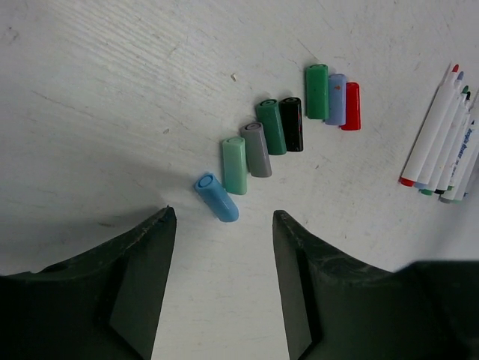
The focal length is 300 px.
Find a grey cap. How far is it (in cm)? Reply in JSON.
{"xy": [253, 133], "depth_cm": 15.6}
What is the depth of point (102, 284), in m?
0.070
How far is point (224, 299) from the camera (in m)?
0.208
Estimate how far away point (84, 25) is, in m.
0.106
